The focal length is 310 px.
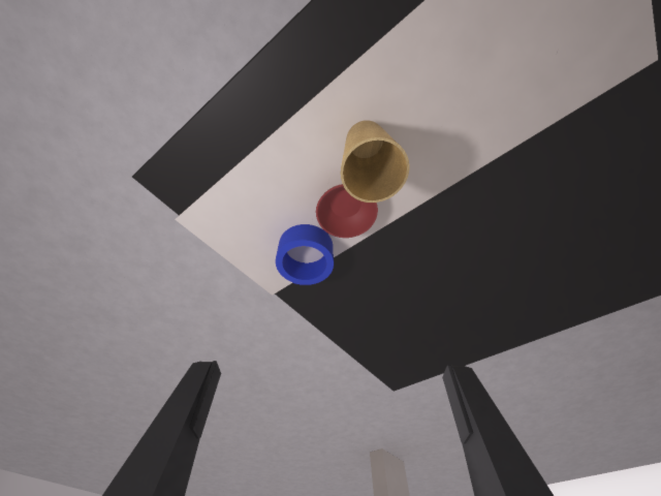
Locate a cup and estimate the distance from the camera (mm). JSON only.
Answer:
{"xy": [373, 163], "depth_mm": 444}

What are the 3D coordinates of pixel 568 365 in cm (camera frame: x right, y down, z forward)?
(149.4, 73.6, 193.7)

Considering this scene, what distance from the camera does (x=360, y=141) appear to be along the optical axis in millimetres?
340

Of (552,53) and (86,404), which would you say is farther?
(86,404)

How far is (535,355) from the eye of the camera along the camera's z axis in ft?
6.145

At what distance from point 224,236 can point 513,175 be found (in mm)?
490

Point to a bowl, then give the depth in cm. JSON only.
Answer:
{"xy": [344, 213], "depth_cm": 51.9}

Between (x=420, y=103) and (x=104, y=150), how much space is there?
1.147 meters

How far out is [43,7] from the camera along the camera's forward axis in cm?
84.9

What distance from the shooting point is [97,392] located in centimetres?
208.4

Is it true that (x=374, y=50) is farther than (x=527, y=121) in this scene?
No

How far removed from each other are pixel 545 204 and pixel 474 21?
0.311 meters

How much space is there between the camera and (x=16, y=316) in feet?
5.303

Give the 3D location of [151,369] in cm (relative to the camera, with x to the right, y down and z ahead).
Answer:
(-111.7, 75.7, 192.5)

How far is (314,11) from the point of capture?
35.9 cm

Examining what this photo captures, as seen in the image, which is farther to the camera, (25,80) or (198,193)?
(25,80)

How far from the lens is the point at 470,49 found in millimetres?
382

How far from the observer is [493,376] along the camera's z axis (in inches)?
79.13

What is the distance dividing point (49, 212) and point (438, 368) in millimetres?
1547
